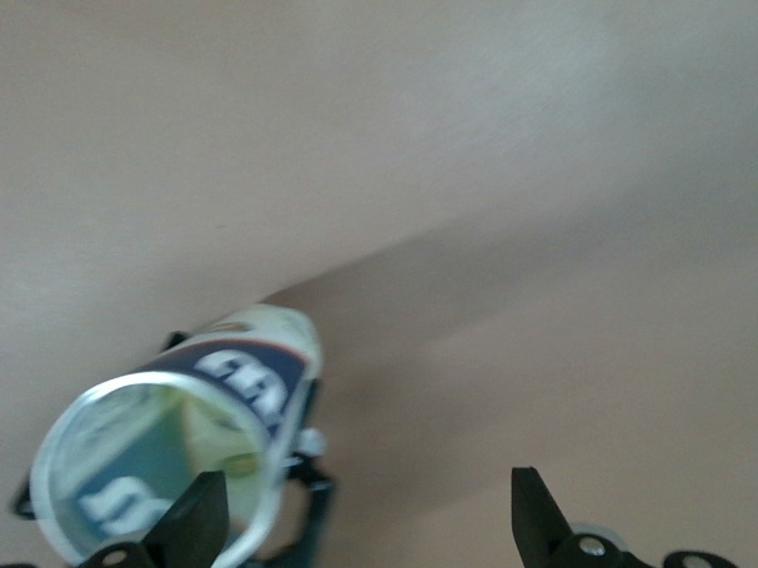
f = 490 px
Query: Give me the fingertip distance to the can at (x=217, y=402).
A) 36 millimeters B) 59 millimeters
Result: B) 59 millimeters
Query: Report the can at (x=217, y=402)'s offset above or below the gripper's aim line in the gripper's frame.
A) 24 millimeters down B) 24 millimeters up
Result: B) 24 millimeters up
